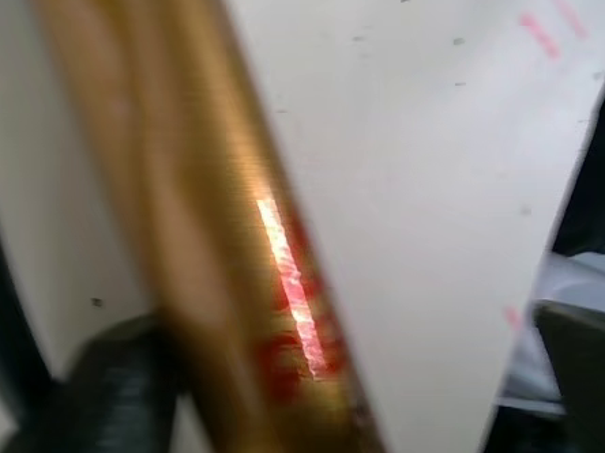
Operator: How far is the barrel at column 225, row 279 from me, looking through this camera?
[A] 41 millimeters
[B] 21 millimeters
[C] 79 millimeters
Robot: C
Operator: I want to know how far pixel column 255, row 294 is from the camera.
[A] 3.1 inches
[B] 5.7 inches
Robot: A
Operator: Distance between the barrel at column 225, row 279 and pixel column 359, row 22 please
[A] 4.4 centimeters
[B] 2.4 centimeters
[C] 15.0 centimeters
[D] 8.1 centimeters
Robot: D
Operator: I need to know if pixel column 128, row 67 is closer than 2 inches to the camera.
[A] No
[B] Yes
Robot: A
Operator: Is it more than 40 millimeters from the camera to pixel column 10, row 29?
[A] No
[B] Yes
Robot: B
